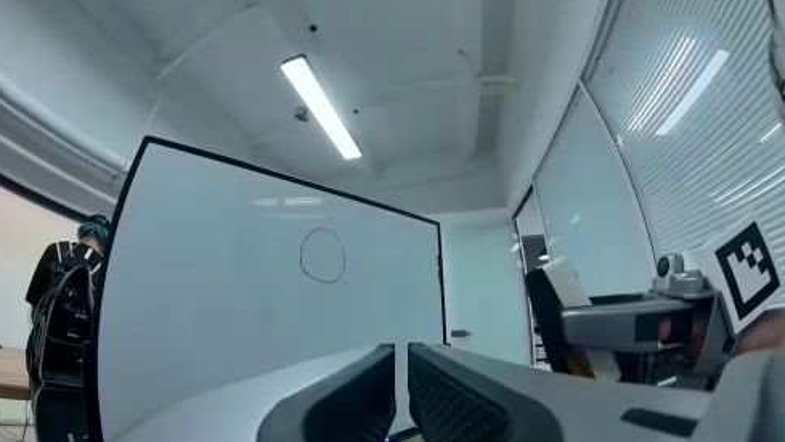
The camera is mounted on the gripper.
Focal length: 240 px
Set the gripper width for the drawn circle at column 321, row 256: how wide is it? -> 14.5cm.
Please report the distance between the lens and the drawn circle at column 321, row 256. -> 74.5cm.
